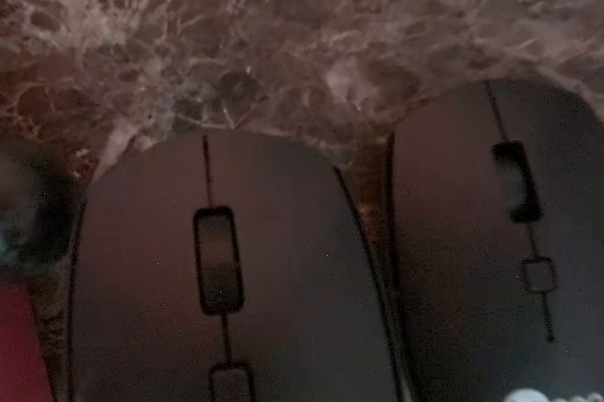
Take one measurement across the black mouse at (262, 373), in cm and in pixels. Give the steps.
Physical span ≈ 5.5 cm
Edges: (67, 381), (395, 368)
Apparent span = √((395 - 67)² + (381 - 368)²) = 328 px
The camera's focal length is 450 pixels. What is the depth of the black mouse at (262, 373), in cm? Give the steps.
Depth = focal length · physical span / apparent span = 450 · 5.5 / 328 = 7.5 cm
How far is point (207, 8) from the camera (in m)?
0.120
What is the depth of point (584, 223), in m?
0.099
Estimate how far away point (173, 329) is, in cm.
7.4
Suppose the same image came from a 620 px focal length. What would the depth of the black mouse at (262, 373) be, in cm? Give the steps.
Depth = focal length · physical span / apparent span = 620 · 5.5 / 328 = 10.4 cm
